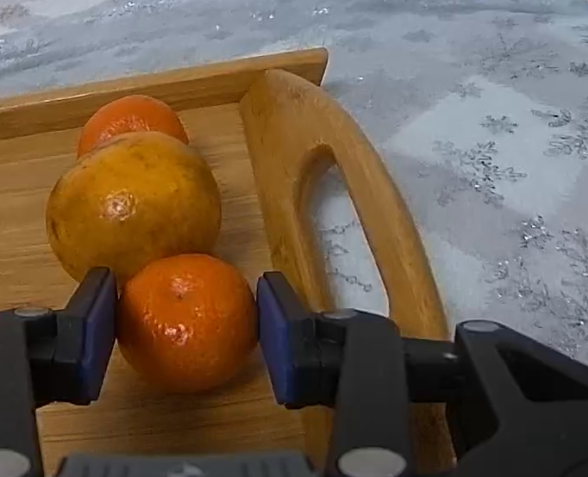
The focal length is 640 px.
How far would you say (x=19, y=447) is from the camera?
0.06 m

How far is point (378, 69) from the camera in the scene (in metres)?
0.33

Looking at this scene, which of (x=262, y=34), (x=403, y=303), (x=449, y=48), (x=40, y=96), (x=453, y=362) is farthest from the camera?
(x=262, y=34)

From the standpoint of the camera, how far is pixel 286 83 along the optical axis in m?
0.25

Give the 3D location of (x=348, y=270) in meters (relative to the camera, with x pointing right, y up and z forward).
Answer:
(0.018, -0.010, 0.205)

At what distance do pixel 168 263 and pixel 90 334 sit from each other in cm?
3.8

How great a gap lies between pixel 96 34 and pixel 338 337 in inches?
13.43

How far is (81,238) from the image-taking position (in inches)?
6.65

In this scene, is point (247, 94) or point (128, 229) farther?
point (247, 94)

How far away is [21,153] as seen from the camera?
0.864 ft

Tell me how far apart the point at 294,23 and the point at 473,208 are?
0.652 ft

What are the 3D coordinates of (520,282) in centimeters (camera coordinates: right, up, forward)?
(7.6, -1.7, 20.7)

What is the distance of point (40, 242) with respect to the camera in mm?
219

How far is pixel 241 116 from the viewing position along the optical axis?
27.4 cm

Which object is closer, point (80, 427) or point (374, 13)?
point (80, 427)

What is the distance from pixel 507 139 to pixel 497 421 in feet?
0.71

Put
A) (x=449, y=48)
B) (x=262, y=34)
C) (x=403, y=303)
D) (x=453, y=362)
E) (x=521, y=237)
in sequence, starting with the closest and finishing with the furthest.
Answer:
(x=453, y=362) → (x=403, y=303) → (x=521, y=237) → (x=449, y=48) → (x=262, y=34)

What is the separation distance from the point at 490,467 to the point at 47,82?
34.5 cm

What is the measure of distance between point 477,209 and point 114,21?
0.28m

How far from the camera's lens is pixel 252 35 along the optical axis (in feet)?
1.22

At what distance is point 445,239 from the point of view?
0.22 metres

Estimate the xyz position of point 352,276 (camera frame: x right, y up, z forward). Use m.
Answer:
(0.019, -0.012, 0.204)

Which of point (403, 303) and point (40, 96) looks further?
point (40, 96)
